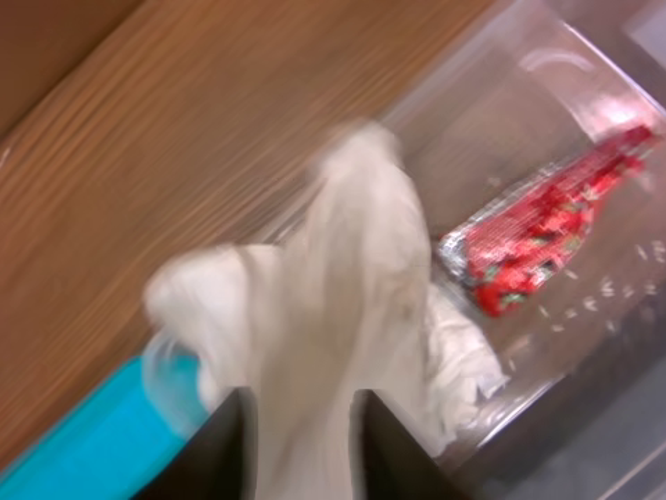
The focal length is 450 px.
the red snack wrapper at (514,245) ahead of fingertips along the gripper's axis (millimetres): 160
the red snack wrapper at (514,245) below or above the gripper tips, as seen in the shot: above
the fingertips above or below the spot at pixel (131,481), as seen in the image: above
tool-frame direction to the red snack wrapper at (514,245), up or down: down
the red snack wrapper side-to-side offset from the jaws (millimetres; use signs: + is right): +119
